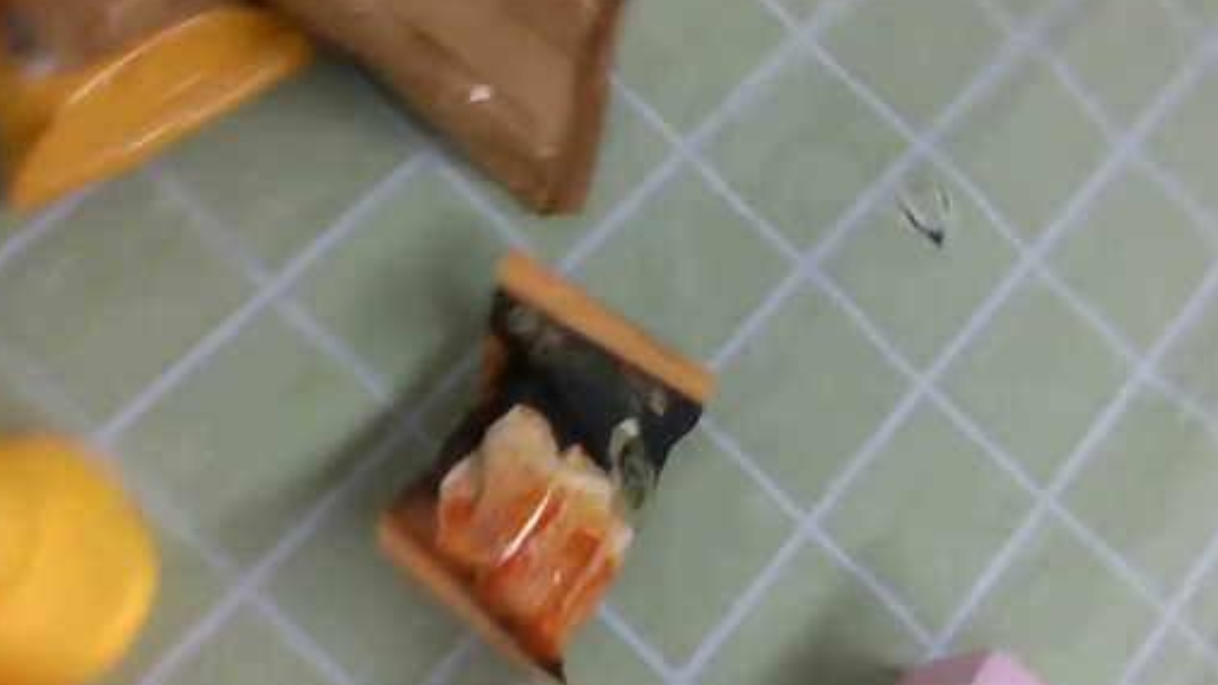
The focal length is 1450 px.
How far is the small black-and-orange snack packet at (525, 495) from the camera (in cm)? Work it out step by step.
Real size ≈ 7.4 cm
Edges: (465, 619), (615, 314)
Size in pixels = √((615 − 465)² + (619 − 314)²) = 340 px
Distance from the camera = focal length × real size ÷ size in pixels = 1450 × 7.4 ÷ 340 = 31.6 cm
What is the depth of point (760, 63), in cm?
38.3
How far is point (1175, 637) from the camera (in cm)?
36.3
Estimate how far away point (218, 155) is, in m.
0.331
